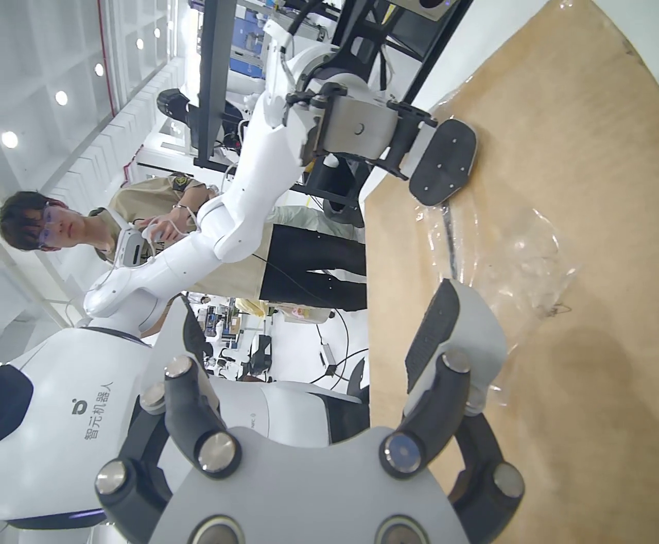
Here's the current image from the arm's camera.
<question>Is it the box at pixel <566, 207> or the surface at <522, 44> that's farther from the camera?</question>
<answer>The surface at <522, 44>.</answer>
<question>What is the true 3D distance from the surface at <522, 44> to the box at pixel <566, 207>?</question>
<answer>About 0.114 m.</answer>
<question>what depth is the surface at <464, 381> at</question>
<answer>About 0.065 m.</answer>
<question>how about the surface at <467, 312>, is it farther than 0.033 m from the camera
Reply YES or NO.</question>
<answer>YES.</answer>
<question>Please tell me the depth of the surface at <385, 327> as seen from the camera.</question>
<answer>About 0.247 m.</answer>
